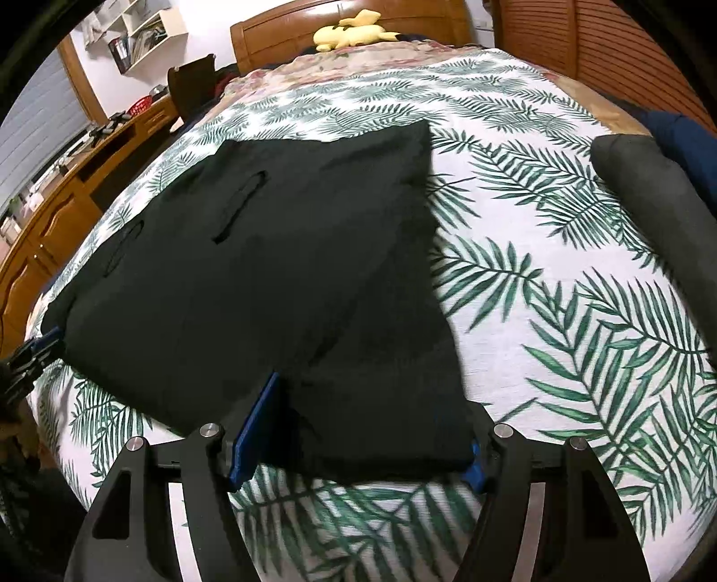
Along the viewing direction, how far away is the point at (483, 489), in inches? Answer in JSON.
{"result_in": 2.4}

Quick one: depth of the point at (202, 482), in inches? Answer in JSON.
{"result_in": 2.0}

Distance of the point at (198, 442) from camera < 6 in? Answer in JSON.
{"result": true}

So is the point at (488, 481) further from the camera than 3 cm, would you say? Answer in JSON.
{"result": true}

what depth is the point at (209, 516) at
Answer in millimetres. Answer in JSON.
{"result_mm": 42}

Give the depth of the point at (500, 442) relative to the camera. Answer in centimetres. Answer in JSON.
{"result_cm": 6.8}

